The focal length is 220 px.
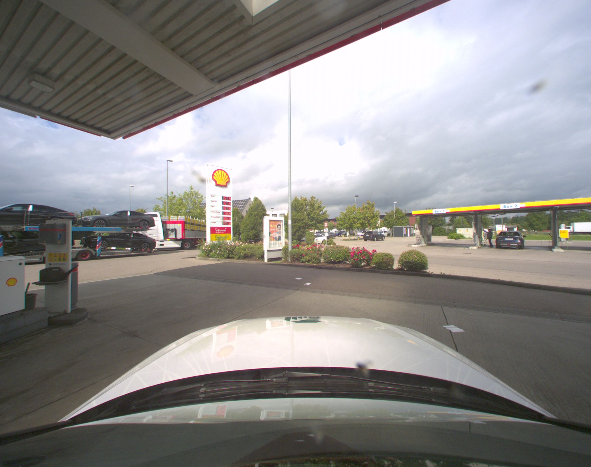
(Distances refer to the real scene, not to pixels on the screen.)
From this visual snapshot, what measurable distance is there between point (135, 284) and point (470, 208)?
24142 millimetres

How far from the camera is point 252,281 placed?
7446mm

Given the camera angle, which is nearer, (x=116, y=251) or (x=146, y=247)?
(x=116, y=251)

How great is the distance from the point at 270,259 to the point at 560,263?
15.0 m

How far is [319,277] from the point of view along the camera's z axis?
7766mm

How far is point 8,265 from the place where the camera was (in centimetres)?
327

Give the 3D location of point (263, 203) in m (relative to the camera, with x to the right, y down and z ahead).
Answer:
(-5.68, -4.30, 34.22)

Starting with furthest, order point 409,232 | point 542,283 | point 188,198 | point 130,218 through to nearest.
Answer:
point 188,198
point 409,232
point 130,218
point 542,283

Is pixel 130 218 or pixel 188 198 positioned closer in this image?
pixel 130 218

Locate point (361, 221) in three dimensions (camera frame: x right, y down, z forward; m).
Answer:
(10.75, -1.93, 38.55)

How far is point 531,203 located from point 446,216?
7.43 metres

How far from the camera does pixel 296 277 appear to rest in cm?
789

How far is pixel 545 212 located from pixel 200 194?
6568 centimetres

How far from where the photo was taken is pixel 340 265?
10000mm

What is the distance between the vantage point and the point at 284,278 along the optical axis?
26.2 feet

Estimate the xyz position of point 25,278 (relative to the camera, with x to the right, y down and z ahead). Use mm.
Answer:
(-4296, 710, 3465)

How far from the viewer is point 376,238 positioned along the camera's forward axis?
35.5 meters

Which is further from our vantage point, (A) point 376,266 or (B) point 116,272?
(B) point 116,272

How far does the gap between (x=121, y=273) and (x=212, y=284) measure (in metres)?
5.51

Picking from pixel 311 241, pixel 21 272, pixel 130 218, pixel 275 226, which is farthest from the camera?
pixel 311 241

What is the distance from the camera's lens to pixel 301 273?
348 inches

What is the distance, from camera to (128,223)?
57.5 feet

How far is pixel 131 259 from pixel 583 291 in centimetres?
2174
